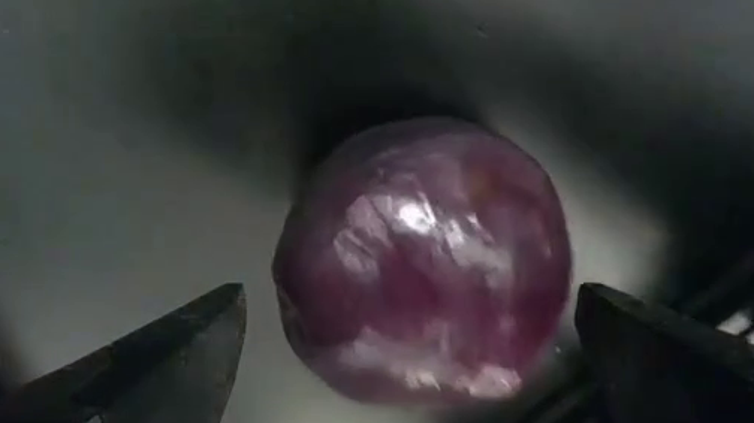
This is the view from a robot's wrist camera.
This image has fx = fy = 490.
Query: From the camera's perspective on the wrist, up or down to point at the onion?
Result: Up
